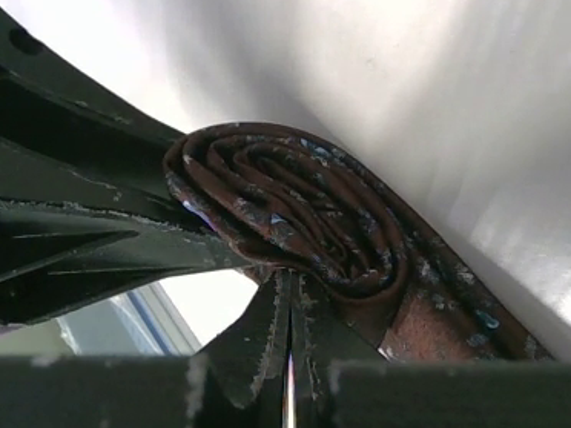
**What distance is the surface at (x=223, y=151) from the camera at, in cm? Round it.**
17

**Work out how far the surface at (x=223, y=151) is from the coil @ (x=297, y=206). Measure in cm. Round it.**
3

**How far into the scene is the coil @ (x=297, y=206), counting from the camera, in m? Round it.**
0.15

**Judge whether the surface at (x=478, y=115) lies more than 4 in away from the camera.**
yes

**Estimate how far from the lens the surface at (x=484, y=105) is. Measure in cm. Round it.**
13

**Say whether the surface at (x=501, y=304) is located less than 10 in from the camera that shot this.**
yes

